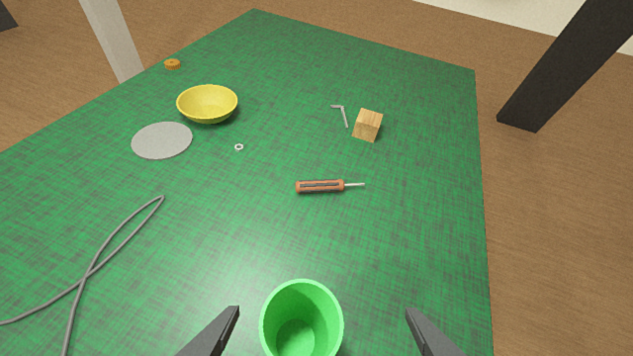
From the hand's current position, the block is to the right.
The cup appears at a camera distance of 11.5 inches.
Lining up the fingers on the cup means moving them 0.9 inches to the left and 4.0 inches down.
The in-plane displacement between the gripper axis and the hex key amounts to 1.7 inches to the right and 5.5 inches up.
